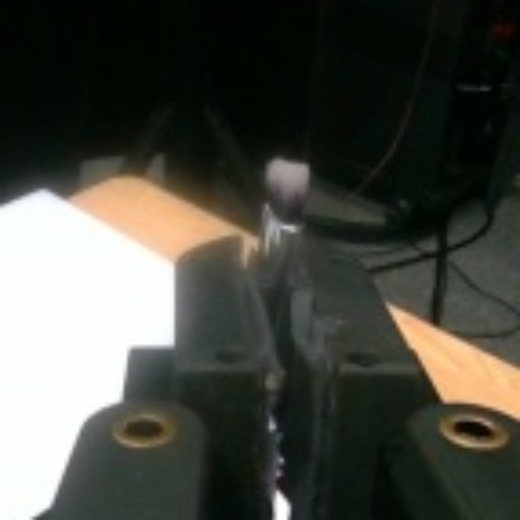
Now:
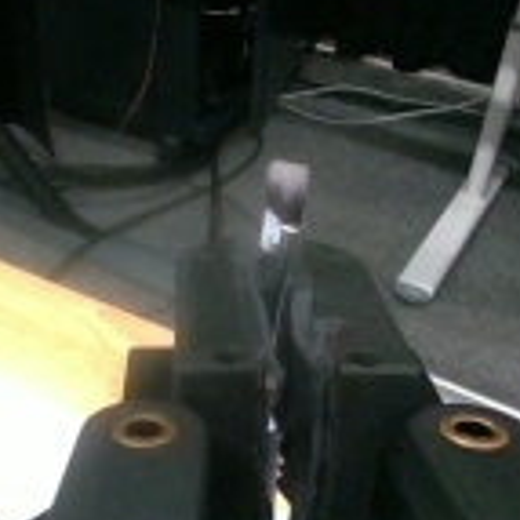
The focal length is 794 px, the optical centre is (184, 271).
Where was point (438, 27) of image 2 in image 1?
out of view
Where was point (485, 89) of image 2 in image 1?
out of view
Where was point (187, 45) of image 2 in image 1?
[437, 115]
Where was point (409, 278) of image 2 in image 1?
out of view
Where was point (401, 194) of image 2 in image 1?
out of view
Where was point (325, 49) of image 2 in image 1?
out of view
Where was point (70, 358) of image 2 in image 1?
hidden
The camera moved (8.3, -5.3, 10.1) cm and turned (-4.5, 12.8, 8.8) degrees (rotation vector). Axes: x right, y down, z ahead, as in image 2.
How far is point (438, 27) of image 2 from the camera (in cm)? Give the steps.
Match in image 1: out of view, so can't triangulate
Depth ~ 201.7 cm
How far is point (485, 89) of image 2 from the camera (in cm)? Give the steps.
Match in image 1: out of view, so can't triangulate
Depth ~ 204.0 cm
